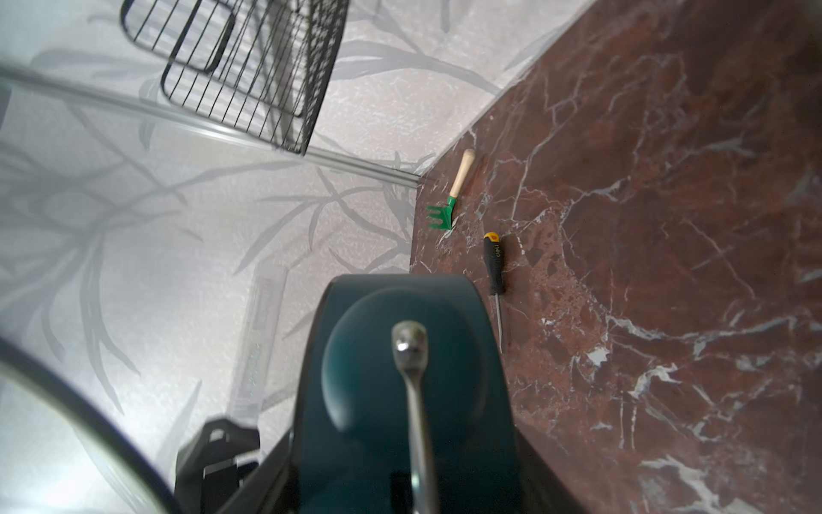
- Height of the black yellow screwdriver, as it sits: 0.9 inches
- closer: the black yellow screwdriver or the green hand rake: The black yellow screwdriver
